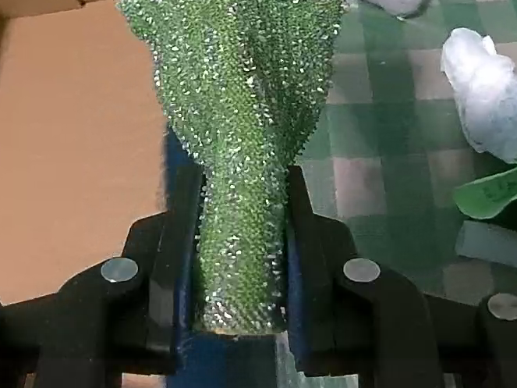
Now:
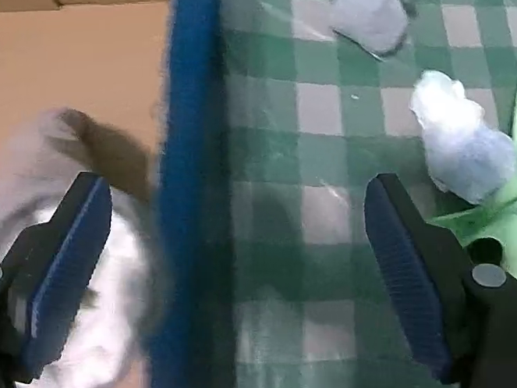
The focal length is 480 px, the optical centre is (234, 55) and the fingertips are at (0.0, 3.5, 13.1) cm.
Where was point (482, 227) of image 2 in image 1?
out of view
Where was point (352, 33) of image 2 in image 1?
out of view
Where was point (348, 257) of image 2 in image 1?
[383, 228]
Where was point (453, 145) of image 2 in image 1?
[485, 104]
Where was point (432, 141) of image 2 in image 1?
[464, 102]
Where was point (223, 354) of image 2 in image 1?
[261, 336]
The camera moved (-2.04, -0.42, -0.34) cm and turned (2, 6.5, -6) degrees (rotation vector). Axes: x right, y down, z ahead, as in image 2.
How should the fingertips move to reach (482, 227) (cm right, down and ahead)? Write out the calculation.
Match in image 1: out of view, so can't triangulate
Estimated depth ~ 23.0 cm
Right of the camera ~ 13.8 cm
Down from the camera ~ 9.6 cm
From the fingertips = (right, down, depth) - fingertips = (13.8, 9.6, 23.0) - (0.0, 3.5, 13.1) = (13.8, 6.1, 9.9) cm
Between the fingers? no
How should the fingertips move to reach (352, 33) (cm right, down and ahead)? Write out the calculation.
Match in image 1: out of view, so can't triangulate
Estimated depth ~ 31.8 cm
Right of the camera = (x - centre x) * depth / focal length = (352 - 234) * 31.8 / 480 = 7.8 cm
Down from the camera = (y - centre y) * depth / focal length = (33 - 55) * 31.8 / 480 = -1.5 cm
From the fingertips = (right, down, depth) - fingertips = (7.8, -1.5, 31.8) - (0.0, 3.5, 13.1) = (7.8, -5.0, 18.7) cm
Between the fingers? no
